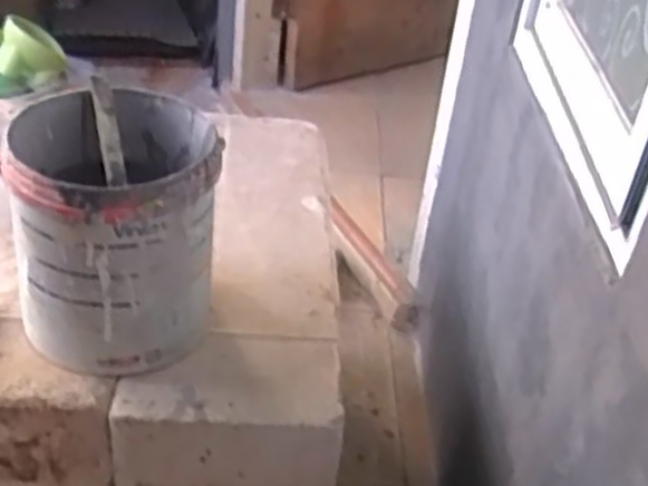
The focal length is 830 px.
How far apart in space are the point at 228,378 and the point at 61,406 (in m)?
0.14

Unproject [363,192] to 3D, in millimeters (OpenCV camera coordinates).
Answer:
(86, -112, 1842)

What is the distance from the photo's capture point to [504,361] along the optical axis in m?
0.88

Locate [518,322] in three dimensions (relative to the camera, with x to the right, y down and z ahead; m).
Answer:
(0.195, 0.080, 0.838)

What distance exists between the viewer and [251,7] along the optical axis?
2.03 m

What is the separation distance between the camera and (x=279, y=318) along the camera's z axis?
832 millimetres

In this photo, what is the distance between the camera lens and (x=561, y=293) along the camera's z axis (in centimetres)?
69.8

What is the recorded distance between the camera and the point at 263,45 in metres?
2.07

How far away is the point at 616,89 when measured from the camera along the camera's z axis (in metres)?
0.66

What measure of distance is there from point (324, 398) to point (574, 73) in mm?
377

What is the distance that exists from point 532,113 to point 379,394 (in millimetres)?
631

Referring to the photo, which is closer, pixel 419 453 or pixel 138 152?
pixel 138 152

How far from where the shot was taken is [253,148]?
3.690ft

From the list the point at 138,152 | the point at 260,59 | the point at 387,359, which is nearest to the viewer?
the point at 138,152

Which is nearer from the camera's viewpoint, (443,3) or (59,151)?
(59,151)

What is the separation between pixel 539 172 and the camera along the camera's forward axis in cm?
81.0

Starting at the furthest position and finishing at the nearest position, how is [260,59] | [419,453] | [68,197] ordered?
[260,59], [419,453], [68,197]

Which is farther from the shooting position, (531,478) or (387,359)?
(387,359)

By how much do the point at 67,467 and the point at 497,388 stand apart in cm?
44.1

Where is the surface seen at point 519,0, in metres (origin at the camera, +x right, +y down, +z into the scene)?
(0.229, -0.285, 0.980)

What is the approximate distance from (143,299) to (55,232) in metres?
0.09

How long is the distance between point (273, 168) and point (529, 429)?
0.50 metres

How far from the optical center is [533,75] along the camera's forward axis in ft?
2.91
